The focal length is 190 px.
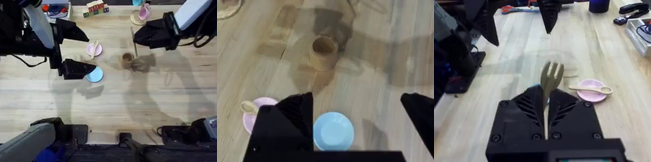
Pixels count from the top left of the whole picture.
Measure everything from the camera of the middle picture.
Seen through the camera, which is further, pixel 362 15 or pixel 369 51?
pixel 362 15

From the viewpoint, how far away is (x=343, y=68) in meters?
0.431

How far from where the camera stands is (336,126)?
37.4 centimetres

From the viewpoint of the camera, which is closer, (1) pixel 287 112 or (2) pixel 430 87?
(1) pixel 287 112

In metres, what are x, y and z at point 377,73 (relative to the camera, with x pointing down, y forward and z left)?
(-0.016, 0.429, -0.112)

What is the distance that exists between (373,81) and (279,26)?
25.7cm

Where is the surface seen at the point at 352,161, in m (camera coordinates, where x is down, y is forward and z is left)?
(0.043, 0.103, -0.014)

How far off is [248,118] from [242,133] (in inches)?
1.20

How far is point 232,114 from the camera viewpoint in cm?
37.9

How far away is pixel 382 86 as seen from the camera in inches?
16.44

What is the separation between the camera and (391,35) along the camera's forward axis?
0.470 metres

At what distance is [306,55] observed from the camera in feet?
1.445

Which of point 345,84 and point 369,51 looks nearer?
point 345,84

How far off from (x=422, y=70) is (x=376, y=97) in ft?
0.409

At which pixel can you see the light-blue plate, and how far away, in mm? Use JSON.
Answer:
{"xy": [333, 132], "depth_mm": 370}

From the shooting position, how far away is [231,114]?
1.244ft

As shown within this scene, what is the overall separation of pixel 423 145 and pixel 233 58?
431mm

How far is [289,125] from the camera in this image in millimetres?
140
